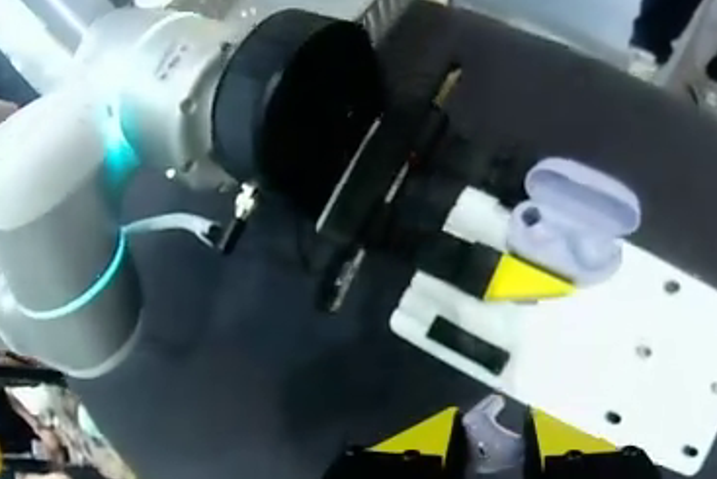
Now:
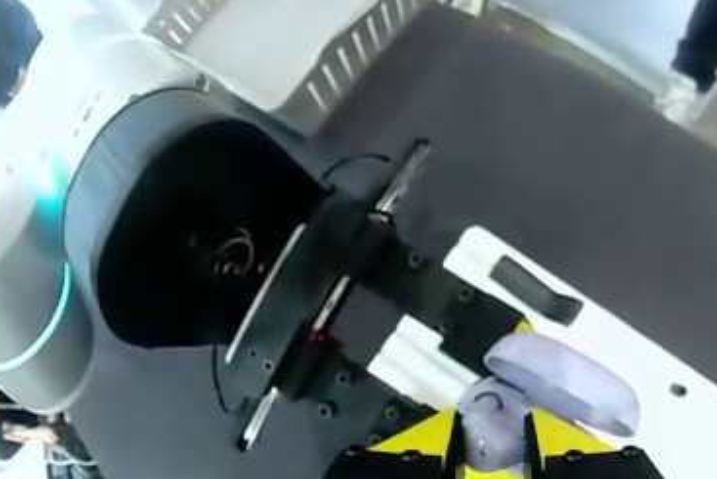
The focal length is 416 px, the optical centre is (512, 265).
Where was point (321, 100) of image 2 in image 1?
hidden
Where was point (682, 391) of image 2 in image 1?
[676, 288]
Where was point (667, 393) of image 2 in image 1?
[661, 293]
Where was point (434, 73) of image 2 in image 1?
[428, 56]
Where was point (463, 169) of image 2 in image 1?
[465, 128]
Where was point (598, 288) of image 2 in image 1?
hidden
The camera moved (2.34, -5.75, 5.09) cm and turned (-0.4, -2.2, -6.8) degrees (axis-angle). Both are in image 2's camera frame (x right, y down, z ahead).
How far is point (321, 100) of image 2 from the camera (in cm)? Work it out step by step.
Match in image 1: hidden, so can't triangulate
Depth by eye ~ 30.2 cm
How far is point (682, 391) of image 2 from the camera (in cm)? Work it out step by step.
Match in image 1: (676, 288)
Lens distortion: too large to triangulate
Depth by eye ~ 27.3 cm
